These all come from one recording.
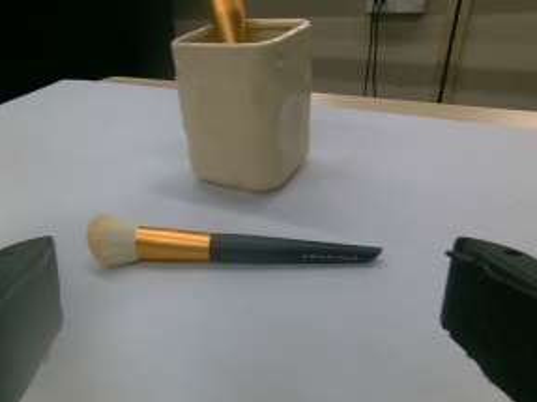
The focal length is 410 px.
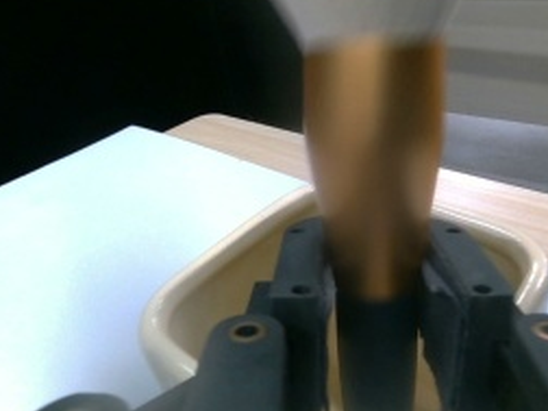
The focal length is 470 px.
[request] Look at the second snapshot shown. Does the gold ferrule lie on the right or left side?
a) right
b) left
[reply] a
